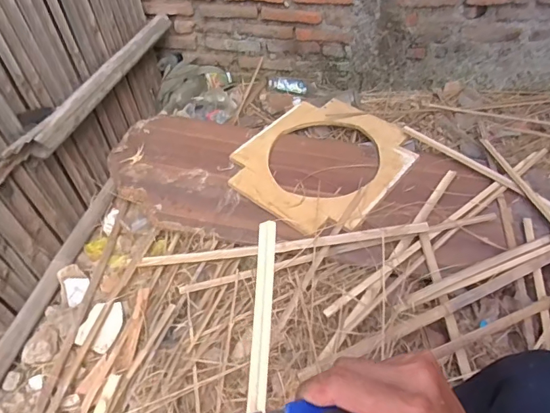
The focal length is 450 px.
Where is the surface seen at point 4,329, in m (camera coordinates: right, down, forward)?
(-0.567, 0.255, 1.044)

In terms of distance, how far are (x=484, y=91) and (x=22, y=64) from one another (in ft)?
4.646

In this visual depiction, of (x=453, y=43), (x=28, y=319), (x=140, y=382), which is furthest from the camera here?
(x=453, y=43)

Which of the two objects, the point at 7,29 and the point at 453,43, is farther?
the point at 453,43

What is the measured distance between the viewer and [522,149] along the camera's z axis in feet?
4.230

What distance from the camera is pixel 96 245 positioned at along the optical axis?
1242mm

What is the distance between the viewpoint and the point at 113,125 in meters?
1.405

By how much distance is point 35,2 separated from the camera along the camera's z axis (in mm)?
1056

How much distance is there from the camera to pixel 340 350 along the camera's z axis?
93.6 cm

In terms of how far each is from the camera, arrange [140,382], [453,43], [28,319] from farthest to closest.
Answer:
[453,43] → [28,319] → [140,382]

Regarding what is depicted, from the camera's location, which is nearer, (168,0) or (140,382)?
(140,382)

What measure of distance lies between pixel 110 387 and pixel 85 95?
0.690 m

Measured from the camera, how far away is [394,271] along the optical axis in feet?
3.400

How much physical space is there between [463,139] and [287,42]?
69.6 centimetres

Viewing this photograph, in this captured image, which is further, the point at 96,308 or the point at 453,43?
the point at 453,43

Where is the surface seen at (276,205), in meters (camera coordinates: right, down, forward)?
(0.009, -0.005, 1.207)

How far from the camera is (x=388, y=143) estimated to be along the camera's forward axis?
4.236ft

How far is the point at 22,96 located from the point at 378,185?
2.894 feet

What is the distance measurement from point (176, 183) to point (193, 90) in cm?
47.4

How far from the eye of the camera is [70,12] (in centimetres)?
116.2

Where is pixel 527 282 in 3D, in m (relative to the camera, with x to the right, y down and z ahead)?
(0.576, 0.173, 0.987)

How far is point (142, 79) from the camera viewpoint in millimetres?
1537

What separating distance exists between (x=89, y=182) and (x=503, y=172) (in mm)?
1137
